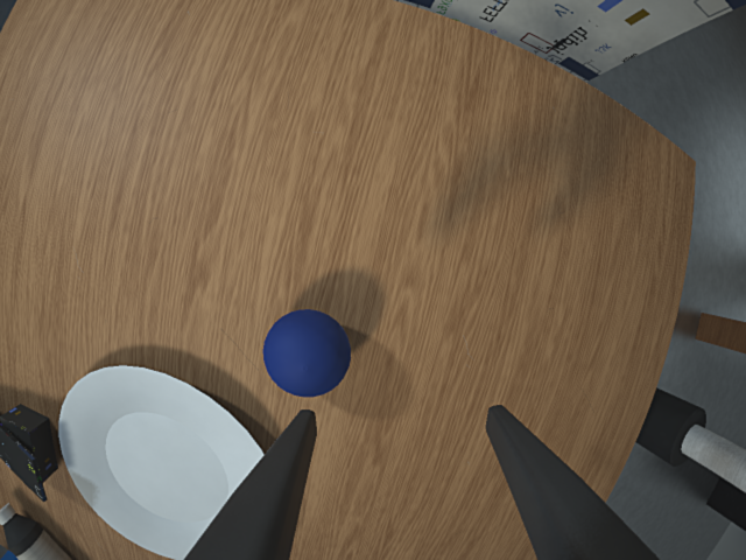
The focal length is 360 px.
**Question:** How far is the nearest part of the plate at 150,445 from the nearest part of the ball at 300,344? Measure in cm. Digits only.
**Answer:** 5

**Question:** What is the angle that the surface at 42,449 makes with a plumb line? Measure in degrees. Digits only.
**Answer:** 0

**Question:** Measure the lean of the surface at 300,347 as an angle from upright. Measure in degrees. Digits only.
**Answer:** 65

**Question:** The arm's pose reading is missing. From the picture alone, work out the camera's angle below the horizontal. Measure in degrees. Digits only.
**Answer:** 80

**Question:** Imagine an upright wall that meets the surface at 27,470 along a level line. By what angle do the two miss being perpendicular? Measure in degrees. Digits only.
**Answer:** 16

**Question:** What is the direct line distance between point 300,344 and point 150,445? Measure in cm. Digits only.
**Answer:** 18

